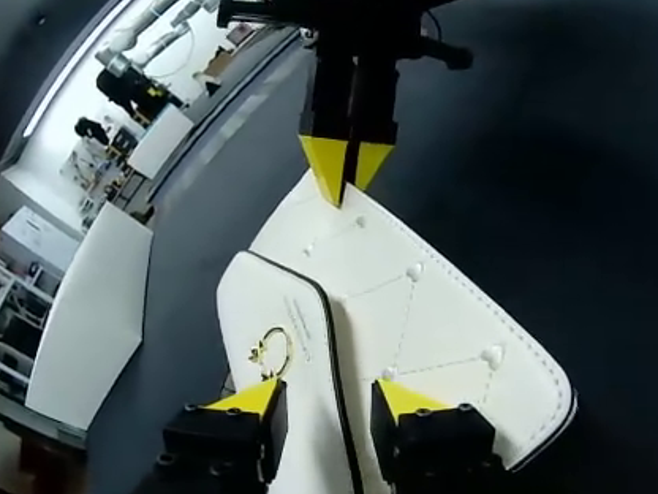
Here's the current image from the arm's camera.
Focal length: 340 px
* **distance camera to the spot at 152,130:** 1.347 m
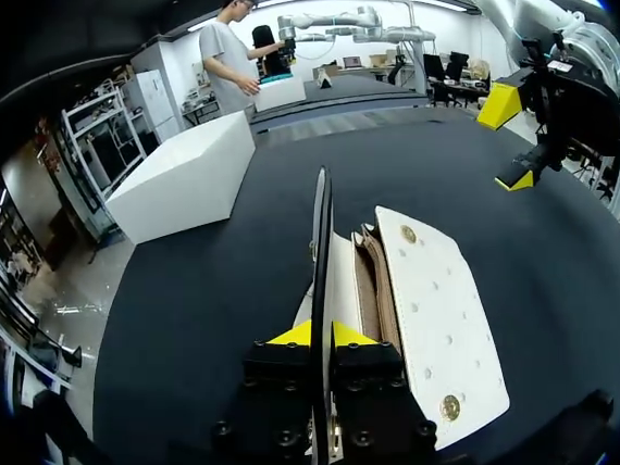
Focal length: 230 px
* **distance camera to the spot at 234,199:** 0.497 m
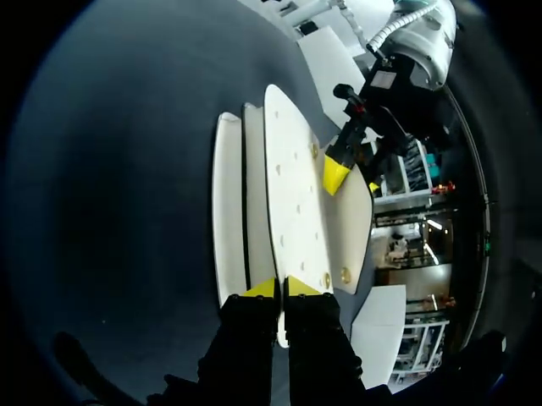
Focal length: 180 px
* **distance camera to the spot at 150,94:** 0.095 m
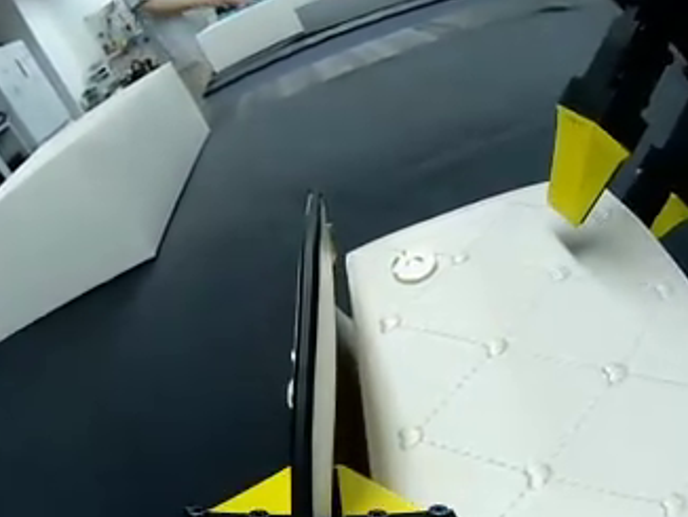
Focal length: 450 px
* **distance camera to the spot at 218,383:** 0.261 m
